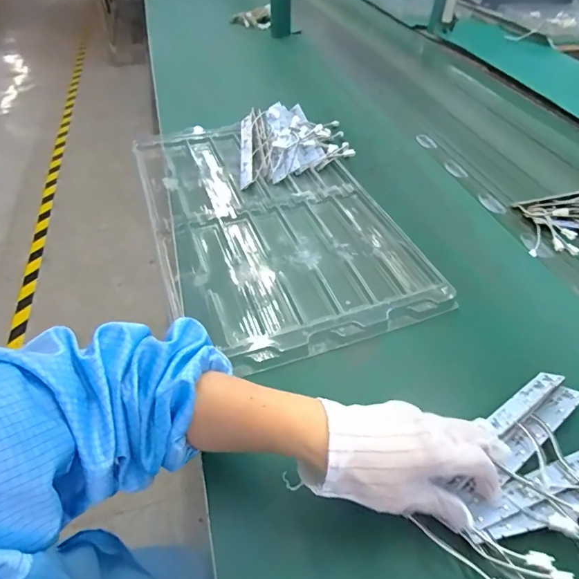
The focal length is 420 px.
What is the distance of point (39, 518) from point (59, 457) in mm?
33

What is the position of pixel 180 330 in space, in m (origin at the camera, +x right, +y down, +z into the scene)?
(-0.088, 0.033, 0.339)

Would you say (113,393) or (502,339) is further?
(502,339)

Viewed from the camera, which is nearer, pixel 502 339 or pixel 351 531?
pixel 351 531

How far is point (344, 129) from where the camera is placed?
0.80m

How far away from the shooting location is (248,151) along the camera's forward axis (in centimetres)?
70.0

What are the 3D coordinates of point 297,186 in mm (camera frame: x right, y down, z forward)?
(13, -161, 657)

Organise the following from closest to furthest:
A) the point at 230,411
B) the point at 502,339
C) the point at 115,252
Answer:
the point at 230,411
the point at 502,339
the point at 115,252

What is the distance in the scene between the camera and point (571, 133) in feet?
2.78

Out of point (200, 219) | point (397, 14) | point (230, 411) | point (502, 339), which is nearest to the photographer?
point (230, 411)

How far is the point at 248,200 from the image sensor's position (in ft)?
2.07

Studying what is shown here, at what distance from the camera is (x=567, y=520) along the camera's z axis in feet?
0.96

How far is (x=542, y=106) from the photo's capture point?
2.975ft

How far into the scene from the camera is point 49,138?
2.04 m

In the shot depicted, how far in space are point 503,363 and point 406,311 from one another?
0.13m

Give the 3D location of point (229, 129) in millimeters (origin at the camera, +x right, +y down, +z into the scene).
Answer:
(-108, -289, 769)

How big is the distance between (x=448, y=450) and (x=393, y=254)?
311 millimetres

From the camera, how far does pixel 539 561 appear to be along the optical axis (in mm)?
278

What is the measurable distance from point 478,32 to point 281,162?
1100 mm

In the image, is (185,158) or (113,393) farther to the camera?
(185,158)

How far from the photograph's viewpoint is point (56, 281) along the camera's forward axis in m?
1.50

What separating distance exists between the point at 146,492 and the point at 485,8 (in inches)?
73.04

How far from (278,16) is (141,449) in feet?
4.08
